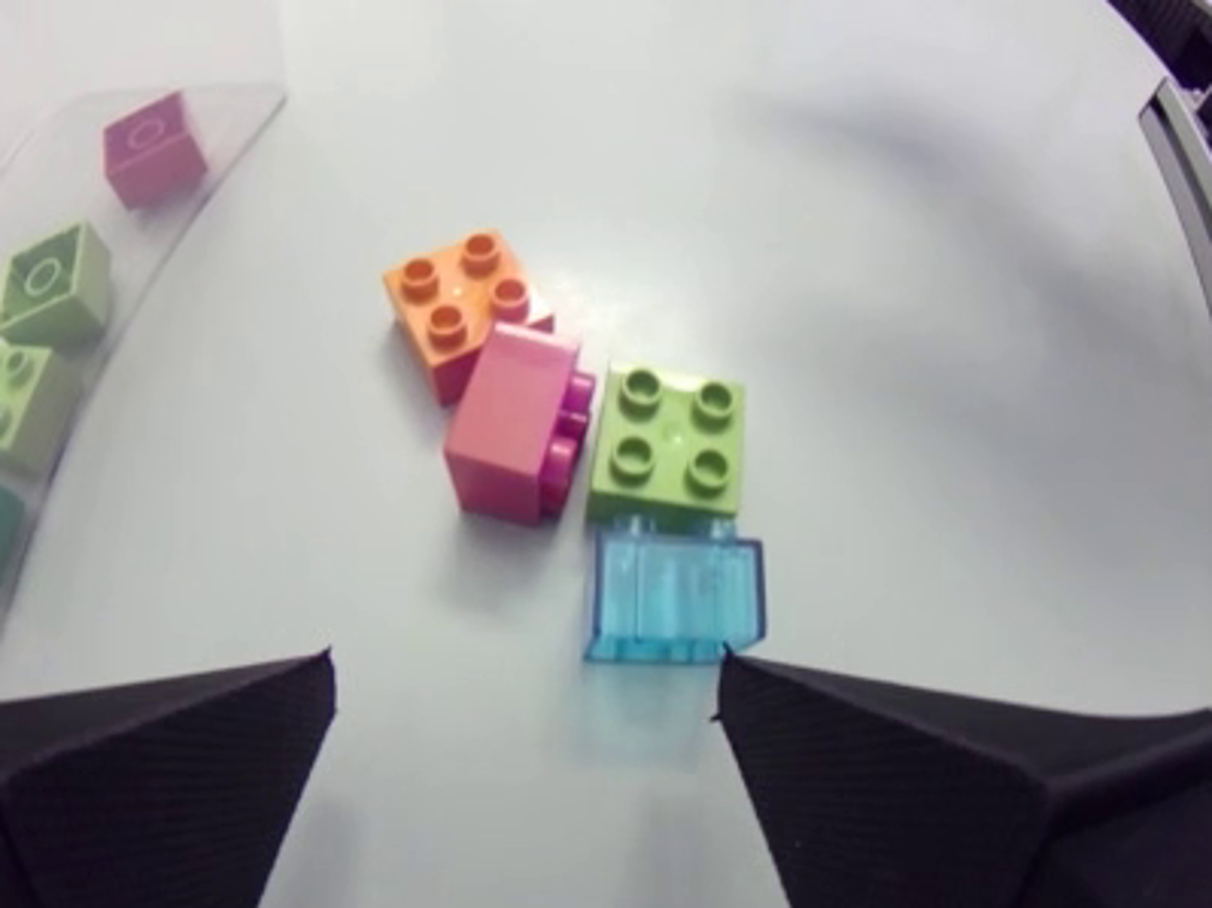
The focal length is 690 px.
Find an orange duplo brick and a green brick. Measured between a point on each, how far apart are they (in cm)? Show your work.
Orange duplo brick: pixel (454, 286), depth: about 15.8 cm
Green brick: pixel (663, 478), depth: about 14.3 cm
Gap across the image: about 6.5 cm
Depth gap = 15.8 - 14.3 = 1.5 cm
Straight-line distance = sqrt(gap across the image^2 + depth gap^2) = sqrt(6.5^2 + 1.5^2) = 6.7 cm
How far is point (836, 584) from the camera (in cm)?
15.1
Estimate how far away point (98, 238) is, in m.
0.163
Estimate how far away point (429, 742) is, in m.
0.141
